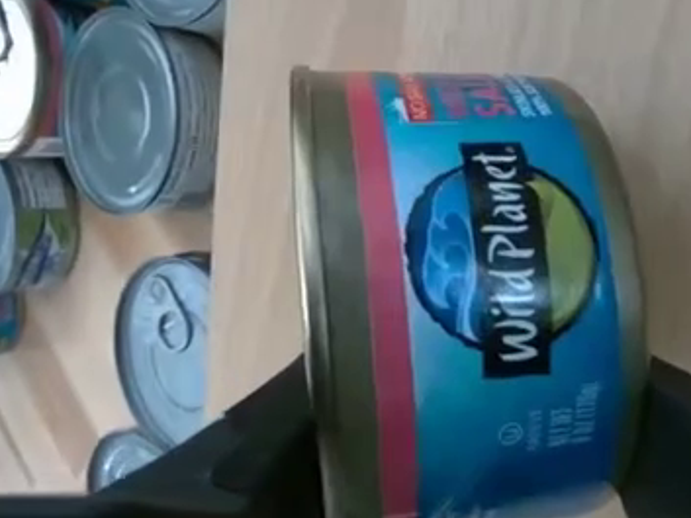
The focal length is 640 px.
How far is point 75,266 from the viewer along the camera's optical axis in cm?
38.3

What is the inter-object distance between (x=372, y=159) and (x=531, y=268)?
0.082ft

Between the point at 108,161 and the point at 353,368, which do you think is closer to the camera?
the point at 353,368

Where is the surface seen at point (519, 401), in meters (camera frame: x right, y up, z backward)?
(0.022, -0.018, -0.080)

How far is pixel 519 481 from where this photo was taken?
0.08m

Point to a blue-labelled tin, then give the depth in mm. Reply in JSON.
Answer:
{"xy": [466, 313], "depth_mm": 78}

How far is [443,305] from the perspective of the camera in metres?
0.08

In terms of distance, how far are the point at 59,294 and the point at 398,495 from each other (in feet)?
1.18

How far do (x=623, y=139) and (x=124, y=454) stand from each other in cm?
26.3

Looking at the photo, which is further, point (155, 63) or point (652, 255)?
point (155, 63)

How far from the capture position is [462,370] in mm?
79

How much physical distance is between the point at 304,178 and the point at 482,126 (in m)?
0.03

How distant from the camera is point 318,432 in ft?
0.27

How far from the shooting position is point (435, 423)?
0.08 meters

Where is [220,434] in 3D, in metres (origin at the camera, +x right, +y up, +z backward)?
(-0.014, -0.020, -0.073)

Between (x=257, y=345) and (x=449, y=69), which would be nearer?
(x=449, y=69)

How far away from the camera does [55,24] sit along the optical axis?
0.30m

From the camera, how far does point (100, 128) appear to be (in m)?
0.30
